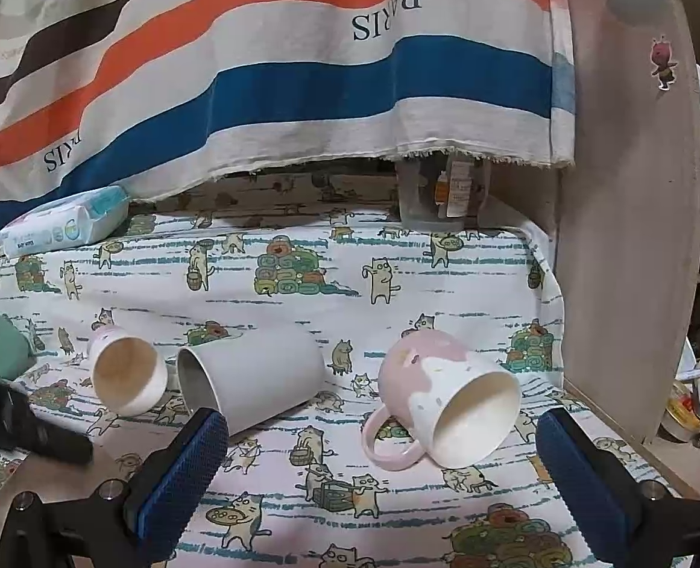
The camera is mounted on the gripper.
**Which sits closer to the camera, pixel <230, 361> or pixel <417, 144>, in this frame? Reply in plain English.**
That would be pixel <230, 361>.

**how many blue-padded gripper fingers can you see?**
two

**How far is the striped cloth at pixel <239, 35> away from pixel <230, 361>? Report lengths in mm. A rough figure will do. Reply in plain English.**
About 314 mm apart.

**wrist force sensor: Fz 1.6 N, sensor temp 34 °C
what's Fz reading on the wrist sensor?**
1.6 N

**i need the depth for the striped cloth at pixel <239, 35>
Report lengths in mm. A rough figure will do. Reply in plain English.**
It's roughly 306 mm from the lens.

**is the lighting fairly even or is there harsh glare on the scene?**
fairly even, no harsh glare

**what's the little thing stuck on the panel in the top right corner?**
a pink cartoon character sticker

